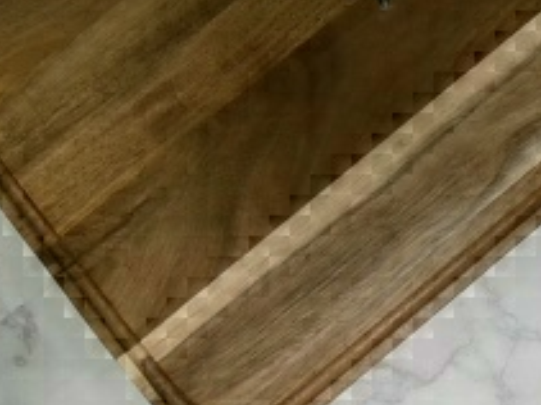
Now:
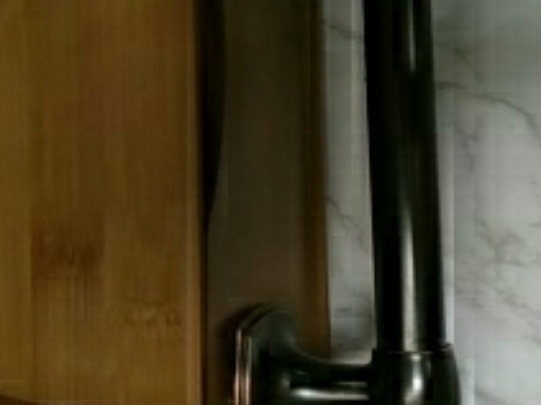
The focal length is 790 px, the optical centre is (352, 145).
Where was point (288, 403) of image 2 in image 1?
out of view
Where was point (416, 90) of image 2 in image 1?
out of view
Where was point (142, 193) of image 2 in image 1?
out of view
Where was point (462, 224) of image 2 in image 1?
out of view
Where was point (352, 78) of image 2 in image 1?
out of view
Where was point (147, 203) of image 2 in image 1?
out of view
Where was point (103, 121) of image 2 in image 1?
out of view
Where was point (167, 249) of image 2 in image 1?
out of view
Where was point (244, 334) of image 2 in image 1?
out of view
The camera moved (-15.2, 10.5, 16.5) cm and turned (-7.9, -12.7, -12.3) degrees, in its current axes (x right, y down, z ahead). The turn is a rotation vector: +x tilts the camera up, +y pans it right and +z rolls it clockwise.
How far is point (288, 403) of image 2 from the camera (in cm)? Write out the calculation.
In image 1: out of view, so can't triangulate
Depth by eye ≈ 23.7 cm
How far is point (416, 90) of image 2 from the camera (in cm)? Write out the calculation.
In image 1: out of view, so can't triangulate
Depth by eye ≈ 23.8 cm
